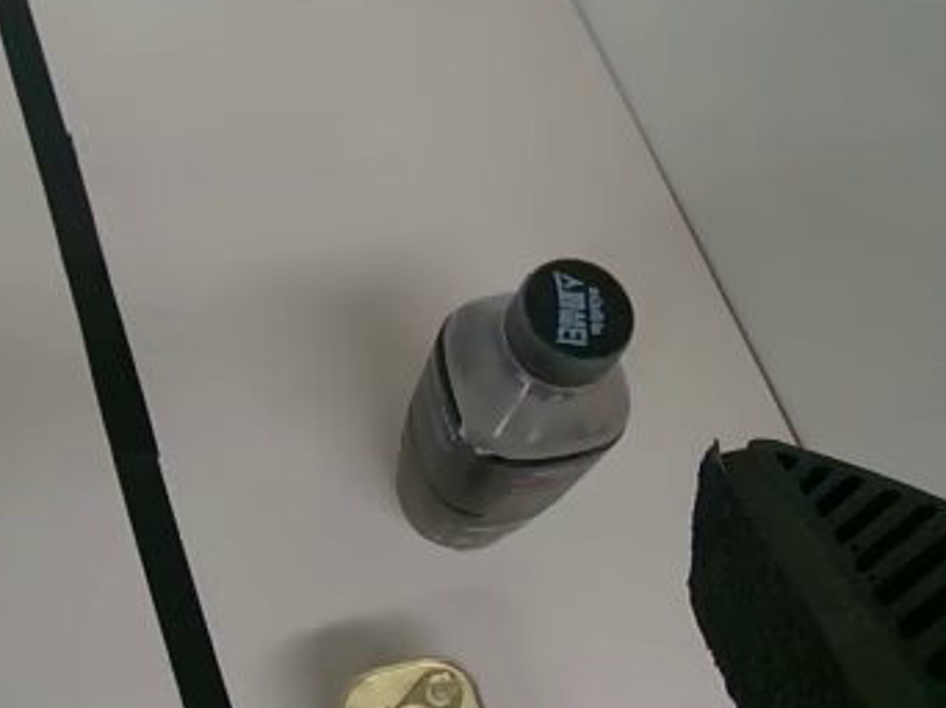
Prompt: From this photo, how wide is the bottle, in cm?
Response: about 7.2 centimetres

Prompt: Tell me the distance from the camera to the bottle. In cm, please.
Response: about 37.0 centimetres

